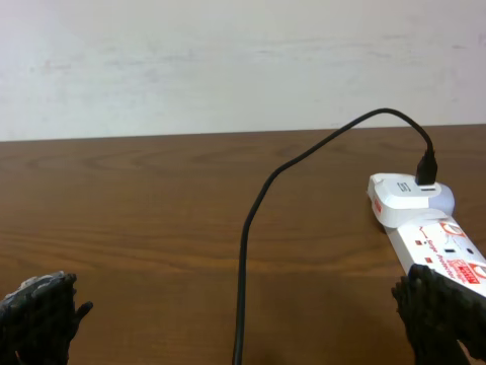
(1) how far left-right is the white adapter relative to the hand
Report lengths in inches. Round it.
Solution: Right: 7 inches
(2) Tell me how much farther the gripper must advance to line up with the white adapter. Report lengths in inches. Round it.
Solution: Approx. 8 inches
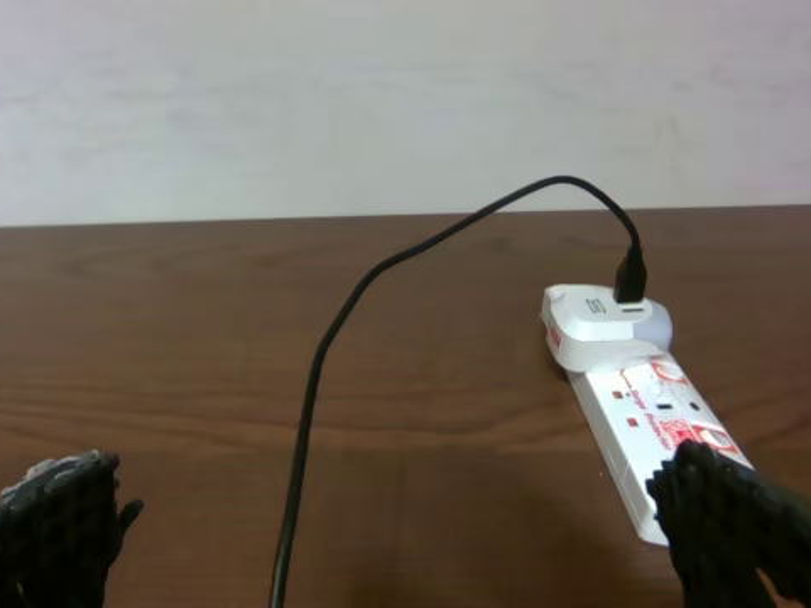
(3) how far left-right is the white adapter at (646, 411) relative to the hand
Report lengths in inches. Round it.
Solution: Right: 6 inches
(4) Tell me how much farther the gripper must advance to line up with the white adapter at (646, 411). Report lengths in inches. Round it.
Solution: Approx. 7 inches
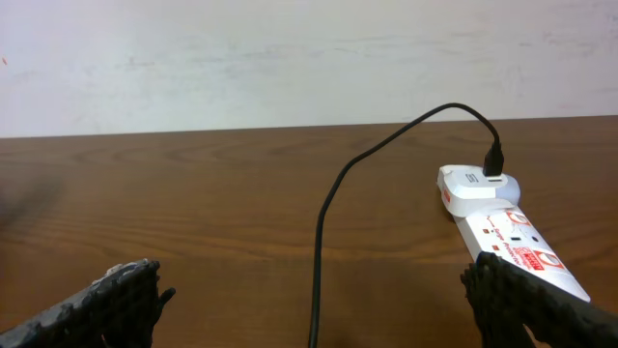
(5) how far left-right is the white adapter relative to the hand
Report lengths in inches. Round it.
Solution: Right: 7 inches
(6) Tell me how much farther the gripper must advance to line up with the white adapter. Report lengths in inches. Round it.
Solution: Approx. 8 inches
